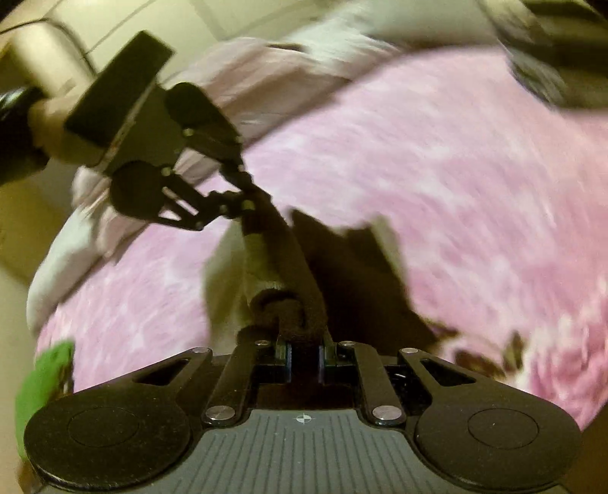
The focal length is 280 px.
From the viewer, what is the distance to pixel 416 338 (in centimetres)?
20.8

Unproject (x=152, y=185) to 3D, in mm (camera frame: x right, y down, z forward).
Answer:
(-93, -55, 155)

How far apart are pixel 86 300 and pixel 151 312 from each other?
1.001 ft

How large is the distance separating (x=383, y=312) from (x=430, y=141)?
28.6 cm

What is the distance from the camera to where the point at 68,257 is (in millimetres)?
494

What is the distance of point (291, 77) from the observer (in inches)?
19.93

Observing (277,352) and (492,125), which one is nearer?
(277,352)

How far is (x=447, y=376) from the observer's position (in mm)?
76

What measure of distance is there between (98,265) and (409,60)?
0.930 metres

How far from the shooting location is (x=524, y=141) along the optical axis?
26.3cm

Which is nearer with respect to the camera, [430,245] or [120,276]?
[430,245]

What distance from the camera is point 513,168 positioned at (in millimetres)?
253

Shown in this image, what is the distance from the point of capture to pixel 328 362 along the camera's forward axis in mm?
95

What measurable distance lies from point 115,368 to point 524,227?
56.1 centimetres

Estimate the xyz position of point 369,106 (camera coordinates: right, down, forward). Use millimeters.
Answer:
(138, -322, 469)

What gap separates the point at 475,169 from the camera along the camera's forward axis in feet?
0.921

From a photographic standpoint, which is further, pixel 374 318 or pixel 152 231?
pixel 152 231
